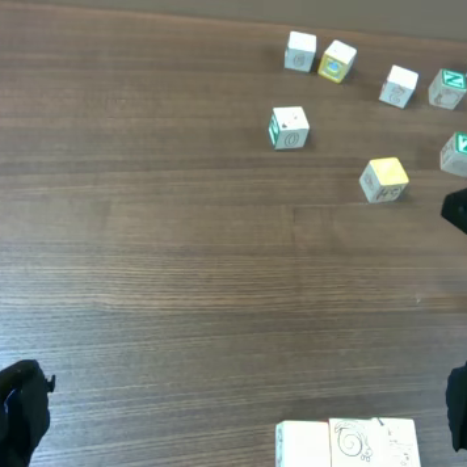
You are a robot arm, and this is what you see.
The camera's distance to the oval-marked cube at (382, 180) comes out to 39 cm.
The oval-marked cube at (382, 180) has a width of 4 cm.
